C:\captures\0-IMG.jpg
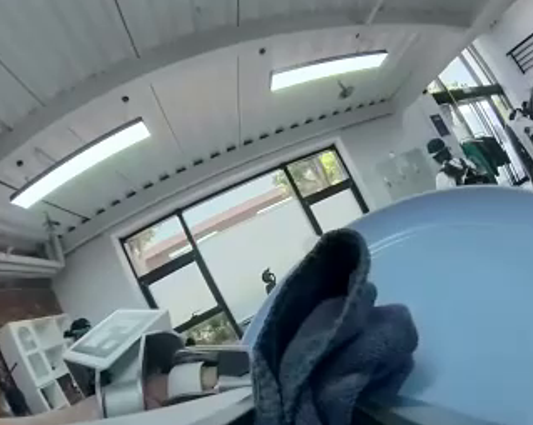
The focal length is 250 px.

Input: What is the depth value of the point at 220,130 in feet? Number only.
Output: 10
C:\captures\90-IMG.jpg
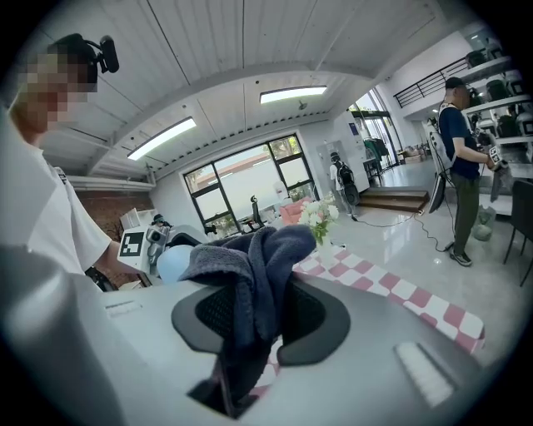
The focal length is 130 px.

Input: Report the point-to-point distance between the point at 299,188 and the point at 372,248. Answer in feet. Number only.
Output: 8
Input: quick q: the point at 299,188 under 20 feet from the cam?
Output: Yes.
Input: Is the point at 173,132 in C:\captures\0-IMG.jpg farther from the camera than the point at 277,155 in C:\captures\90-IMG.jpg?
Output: No.
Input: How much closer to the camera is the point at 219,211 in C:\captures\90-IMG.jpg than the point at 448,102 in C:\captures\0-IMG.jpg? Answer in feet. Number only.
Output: 3
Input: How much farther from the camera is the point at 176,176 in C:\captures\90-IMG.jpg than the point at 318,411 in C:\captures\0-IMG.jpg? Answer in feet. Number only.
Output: 10
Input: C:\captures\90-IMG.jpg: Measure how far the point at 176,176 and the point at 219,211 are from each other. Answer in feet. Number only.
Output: 5
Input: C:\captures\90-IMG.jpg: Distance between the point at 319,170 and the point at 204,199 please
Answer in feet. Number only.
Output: 11
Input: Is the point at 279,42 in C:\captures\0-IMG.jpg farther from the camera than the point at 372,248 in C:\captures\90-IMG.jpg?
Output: Yes.
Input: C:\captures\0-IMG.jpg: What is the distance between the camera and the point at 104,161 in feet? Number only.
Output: 8
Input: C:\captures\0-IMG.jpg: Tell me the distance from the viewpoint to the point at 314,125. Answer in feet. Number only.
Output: 12
